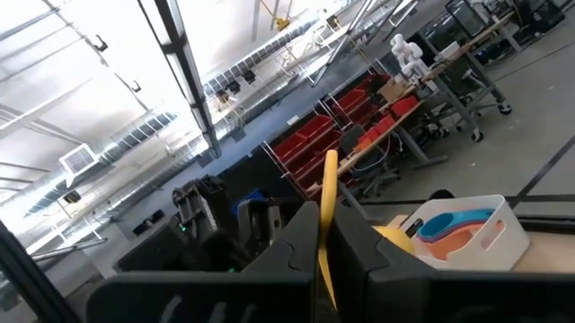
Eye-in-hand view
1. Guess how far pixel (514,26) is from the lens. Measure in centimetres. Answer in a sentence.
The camera is separated from pixel (514,26) by 460.9 cm.
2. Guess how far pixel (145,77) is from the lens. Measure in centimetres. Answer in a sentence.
The camera is separated from pixel (145,77) by 331.4 cm.
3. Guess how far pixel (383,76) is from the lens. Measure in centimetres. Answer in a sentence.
The camera is separated from pixel (383,76) by 417.0 cm.
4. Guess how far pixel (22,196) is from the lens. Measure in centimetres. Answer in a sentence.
The camera is separated from pixel (22,196) by 337.6 cm.
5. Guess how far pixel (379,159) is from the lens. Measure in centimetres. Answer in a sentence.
The camera is separated from pixel (379,159) by 366.1 cm.
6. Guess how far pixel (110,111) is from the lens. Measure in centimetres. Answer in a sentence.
The camera is separated from pixel (110,111) by 336.6 cm.
